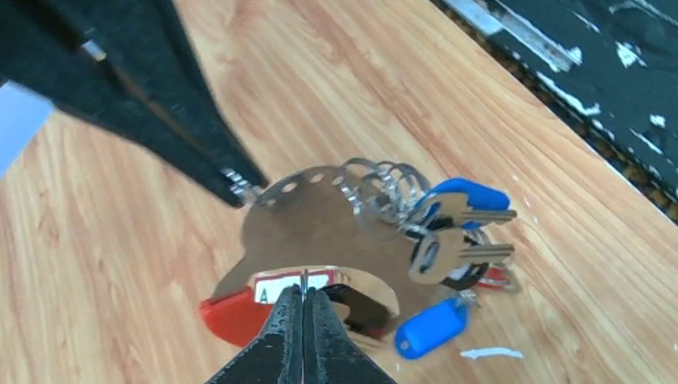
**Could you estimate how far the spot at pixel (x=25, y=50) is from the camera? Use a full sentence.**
The estimated depth of the spot at pixel (x=25, y=50) from the camera is 13.1 centimeters.

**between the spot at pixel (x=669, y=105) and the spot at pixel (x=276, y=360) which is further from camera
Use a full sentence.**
Between the spot at pixel (x=669, y=105) and the spot at pixel (x=276, y=360), the object deeper in the scene is the spot at pixel (x=669, y=105).

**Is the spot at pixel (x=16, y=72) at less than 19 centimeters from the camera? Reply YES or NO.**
YES

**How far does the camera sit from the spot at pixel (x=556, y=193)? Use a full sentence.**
In camera coordinates, the spot at pixel (x=556, y=193) has a depth of 31.8 centimeters.

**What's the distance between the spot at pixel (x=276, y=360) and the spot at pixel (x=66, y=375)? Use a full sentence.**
The real-world distance between the spot at pixel (x=276, y=360) and the spot at pixel (x=66, y=375) is approximately 49.7 centimeters.

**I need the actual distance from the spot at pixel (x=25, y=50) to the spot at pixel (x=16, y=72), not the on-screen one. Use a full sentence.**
The estimated distance from the spot at pixel (x=16, y=72) to the spot at pixel (x=25, y=50) is 0.6 centimeters.

